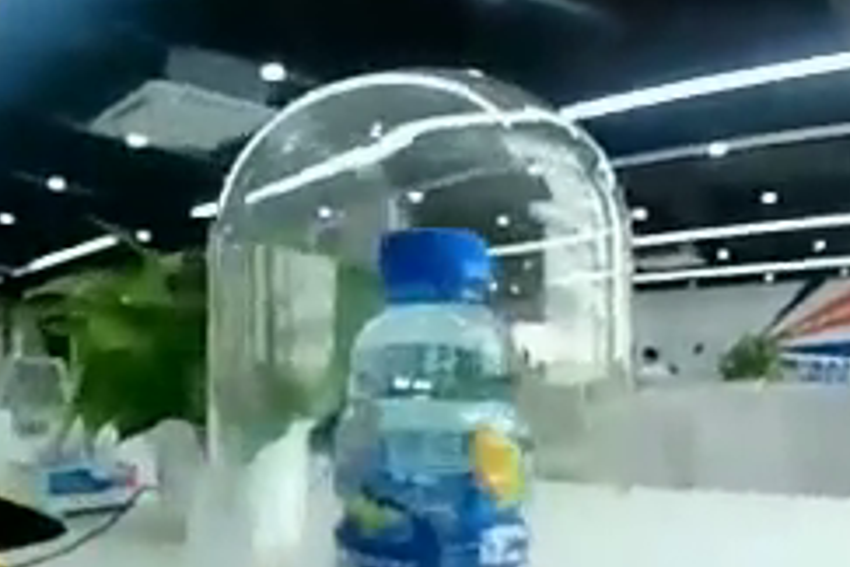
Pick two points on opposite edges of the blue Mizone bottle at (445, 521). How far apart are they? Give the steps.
Actual size ≈ 6.3 cm
Edge pixels: (337, 521), (526, 521)
Size in the image = 526 - 337 = 189 px
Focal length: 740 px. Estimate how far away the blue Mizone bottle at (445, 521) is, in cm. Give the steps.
Distance = focal length · actual size / size in the image = 740 · 6.3 / 189 = 24.7 cm
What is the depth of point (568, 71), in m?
3.911
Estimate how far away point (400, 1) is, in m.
3.404
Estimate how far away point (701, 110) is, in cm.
415.6
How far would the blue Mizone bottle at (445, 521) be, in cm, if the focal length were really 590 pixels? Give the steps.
Distance = focal length · actual size / size in the image = 590 · 6.3 / 189 = 19.7 cm
